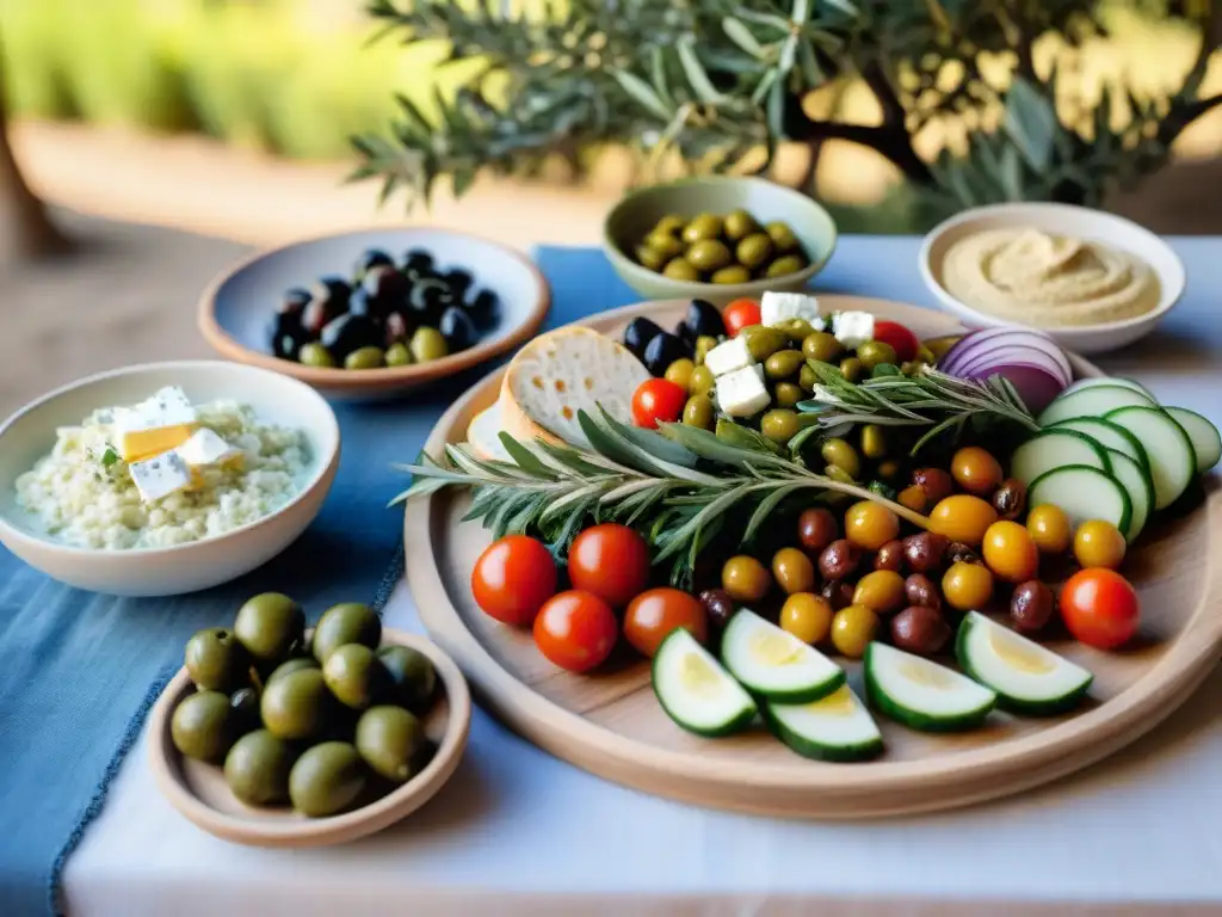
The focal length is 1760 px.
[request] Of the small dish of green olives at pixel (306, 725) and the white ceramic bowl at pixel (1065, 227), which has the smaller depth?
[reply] The small dish of green olives.
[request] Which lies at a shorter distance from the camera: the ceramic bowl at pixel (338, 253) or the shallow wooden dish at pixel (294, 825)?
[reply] The shallow wooden dish.
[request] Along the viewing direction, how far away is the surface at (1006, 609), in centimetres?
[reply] 73.1 cm.
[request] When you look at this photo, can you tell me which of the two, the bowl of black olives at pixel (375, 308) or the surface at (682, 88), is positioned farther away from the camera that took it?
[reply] The surface at (682, 88).
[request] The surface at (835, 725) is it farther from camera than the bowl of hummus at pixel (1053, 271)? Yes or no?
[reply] No.
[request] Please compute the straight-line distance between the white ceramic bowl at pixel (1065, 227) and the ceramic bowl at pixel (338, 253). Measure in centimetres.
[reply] 40.2 cm.
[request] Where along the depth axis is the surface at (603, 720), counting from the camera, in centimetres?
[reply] 69.3 cm.
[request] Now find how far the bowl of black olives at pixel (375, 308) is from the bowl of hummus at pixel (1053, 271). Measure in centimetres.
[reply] 34.5 cm.
